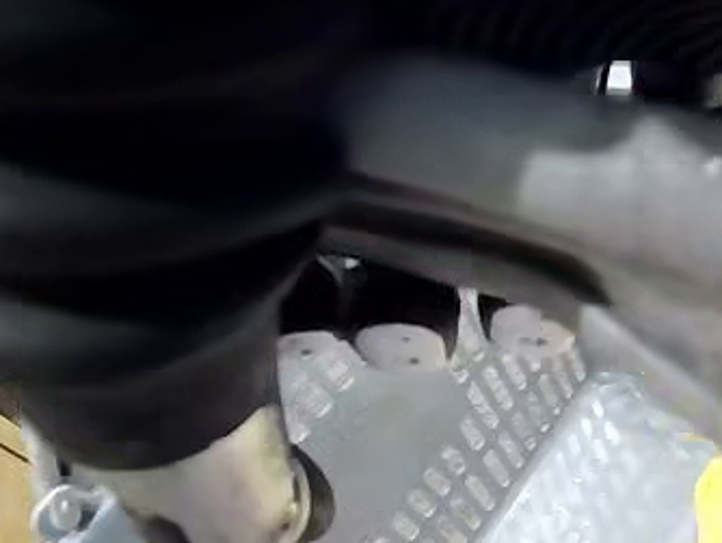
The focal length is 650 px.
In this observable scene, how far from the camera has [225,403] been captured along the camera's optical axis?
7.2cm

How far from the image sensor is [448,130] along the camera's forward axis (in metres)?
0.065

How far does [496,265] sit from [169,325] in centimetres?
3.8

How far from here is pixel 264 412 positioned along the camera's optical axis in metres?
0.079

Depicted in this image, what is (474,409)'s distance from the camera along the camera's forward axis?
0.275 m

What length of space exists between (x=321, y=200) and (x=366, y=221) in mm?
11

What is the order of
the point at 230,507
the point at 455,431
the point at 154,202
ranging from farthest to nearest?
the point at 455,431 → the point at 230,507 → the point at 154,202

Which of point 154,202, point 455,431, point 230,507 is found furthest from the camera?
point 455,431

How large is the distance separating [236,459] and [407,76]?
47 millimetres

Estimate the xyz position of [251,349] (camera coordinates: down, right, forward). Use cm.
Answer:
(0.8, -1.2, 7.1)

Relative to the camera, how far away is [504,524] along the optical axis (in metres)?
0.283

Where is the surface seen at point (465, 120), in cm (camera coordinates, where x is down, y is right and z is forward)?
(-1.4, 1.0, 6.4)

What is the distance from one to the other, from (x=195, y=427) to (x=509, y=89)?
47 mm

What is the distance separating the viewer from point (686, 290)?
6.0 centimetres

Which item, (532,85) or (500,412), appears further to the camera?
(500,412)

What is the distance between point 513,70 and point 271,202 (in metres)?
0.026

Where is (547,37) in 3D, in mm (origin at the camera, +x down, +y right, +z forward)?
(-24, 20, 71)

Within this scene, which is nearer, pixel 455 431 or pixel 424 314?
pixel 424 314

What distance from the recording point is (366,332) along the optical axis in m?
0.100

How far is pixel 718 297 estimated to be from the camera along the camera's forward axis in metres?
0.058

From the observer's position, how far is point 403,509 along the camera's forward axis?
25.4cm

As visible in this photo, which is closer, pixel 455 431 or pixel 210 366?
pixel 210 366
